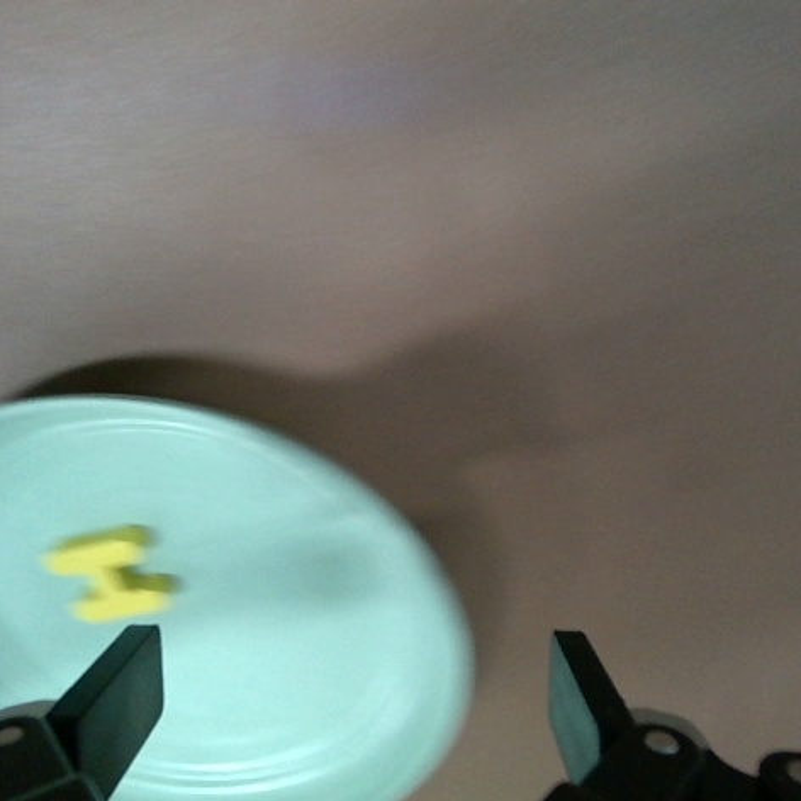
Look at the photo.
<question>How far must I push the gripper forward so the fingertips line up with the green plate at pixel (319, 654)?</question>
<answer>0.069 meters</answer>
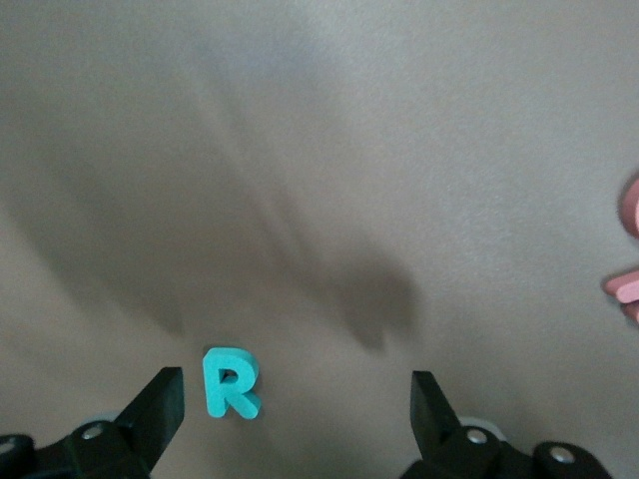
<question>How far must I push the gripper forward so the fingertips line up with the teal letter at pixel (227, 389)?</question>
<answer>0.016 meters</answer>
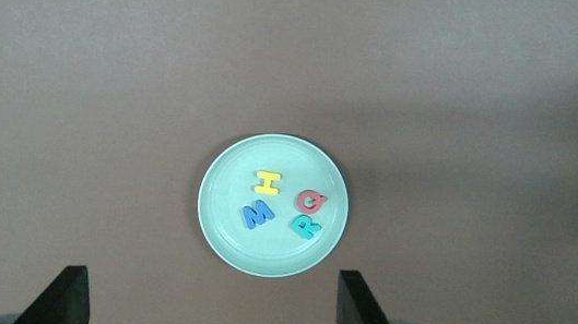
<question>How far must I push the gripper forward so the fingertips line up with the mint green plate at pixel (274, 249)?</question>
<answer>0.416 meters</answer>
